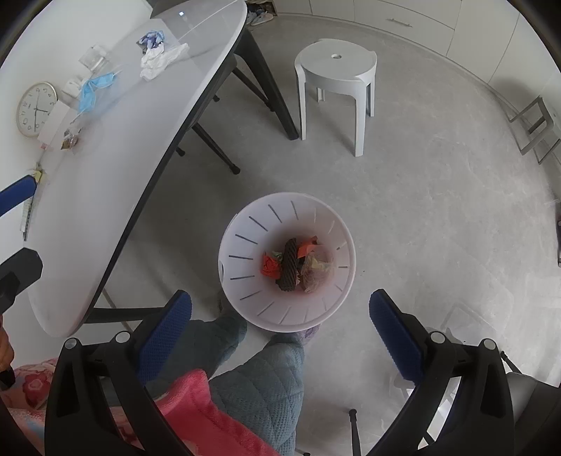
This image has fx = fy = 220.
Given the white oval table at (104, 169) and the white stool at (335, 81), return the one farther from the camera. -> white stool
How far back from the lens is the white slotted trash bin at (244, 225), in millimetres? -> 438
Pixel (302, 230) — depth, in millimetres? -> 548
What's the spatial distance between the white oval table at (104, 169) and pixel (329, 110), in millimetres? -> 1067
